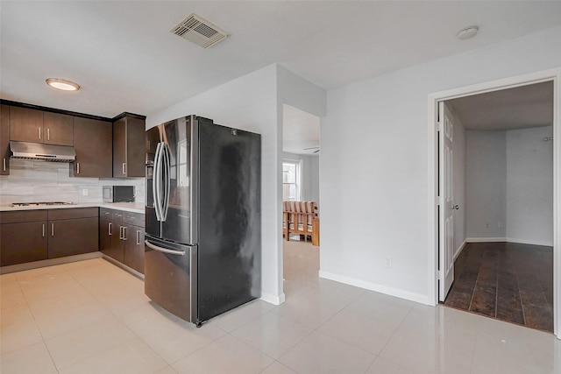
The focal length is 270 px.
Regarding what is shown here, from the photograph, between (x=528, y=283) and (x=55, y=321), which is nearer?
(x=55, y=321)

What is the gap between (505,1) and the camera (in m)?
1.83

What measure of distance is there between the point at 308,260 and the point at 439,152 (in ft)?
8.24

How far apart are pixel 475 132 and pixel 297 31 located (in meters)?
5.66

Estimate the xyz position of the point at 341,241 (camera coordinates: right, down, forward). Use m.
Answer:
(0.76, 0.68, 3.39)

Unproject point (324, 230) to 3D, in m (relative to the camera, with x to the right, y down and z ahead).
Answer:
(0.58, 0.58, 3.55)

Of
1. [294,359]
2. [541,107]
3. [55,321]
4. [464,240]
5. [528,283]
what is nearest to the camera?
[294,359]

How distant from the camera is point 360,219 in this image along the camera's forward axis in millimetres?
3230

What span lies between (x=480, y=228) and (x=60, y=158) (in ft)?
26.5

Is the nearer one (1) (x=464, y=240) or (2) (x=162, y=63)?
(2) (x=162, y=63)

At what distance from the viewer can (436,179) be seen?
2723 mm

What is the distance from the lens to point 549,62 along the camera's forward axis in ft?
7.11

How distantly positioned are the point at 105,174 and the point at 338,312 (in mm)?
4435

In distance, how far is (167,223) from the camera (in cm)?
250

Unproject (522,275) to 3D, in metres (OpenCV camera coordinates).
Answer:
(3.25, 1.19, 3.62)

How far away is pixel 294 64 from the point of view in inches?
109

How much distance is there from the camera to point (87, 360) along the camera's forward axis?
1.86 meters

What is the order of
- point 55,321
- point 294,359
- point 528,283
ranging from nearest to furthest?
1. point 294,359
2. point 55,321
3. point 528,283

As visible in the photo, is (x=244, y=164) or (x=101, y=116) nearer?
(x=244, y=164)

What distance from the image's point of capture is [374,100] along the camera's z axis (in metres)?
3.11

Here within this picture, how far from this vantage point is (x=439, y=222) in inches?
110

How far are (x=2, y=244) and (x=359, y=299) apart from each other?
4.59m

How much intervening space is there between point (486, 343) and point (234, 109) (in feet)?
10.4
